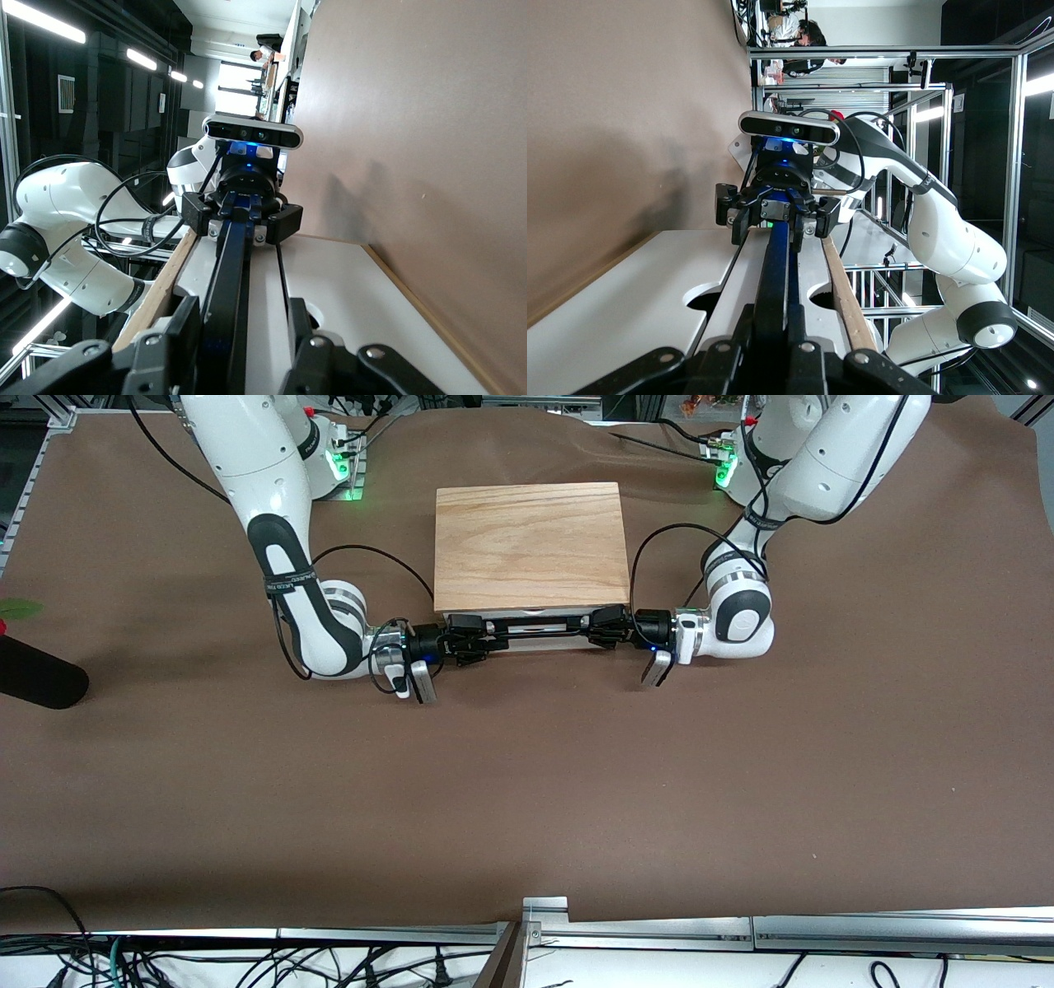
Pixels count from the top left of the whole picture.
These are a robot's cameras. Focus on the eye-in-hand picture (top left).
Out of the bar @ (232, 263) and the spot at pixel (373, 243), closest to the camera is the bar @ (232, 263).
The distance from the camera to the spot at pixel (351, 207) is 18 inches.
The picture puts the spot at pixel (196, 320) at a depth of 6 inches.
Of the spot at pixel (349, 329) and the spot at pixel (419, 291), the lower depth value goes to the spot at pixel (349, 329).
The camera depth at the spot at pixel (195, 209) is 12 inches.
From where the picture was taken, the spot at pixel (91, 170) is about 22 inches away.
